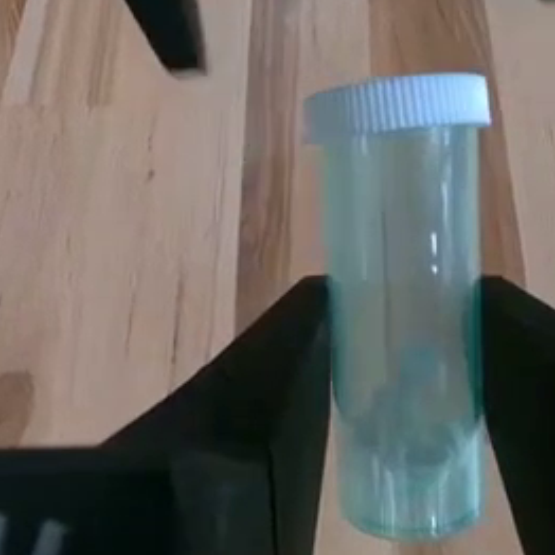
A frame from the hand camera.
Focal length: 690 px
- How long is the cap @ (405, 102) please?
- 26 millimeters or so.
